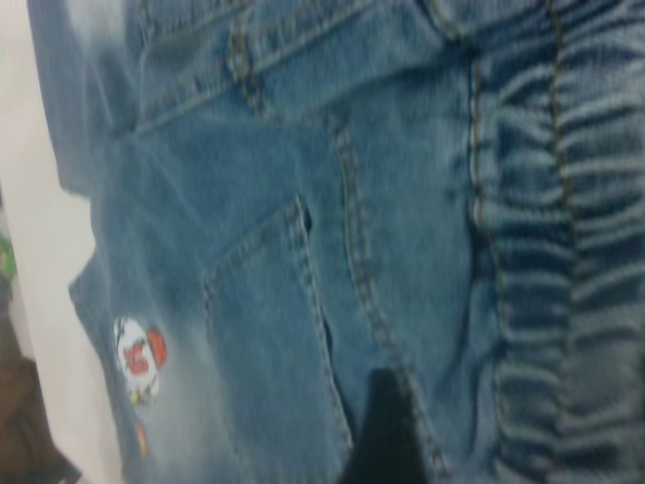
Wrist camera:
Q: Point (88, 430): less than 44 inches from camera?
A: yes
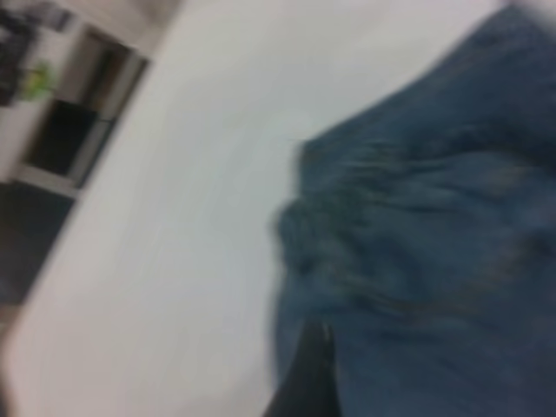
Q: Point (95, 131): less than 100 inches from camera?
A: yes
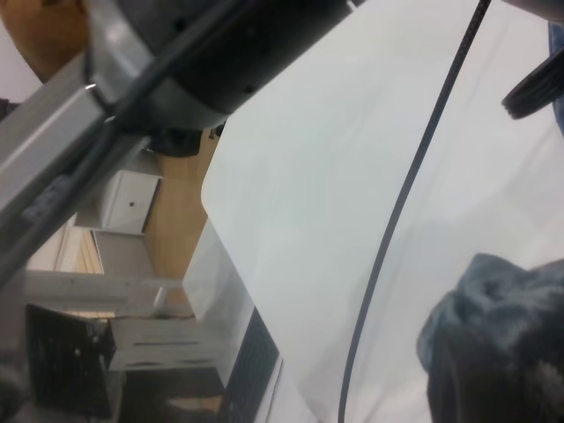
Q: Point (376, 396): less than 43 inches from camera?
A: yes
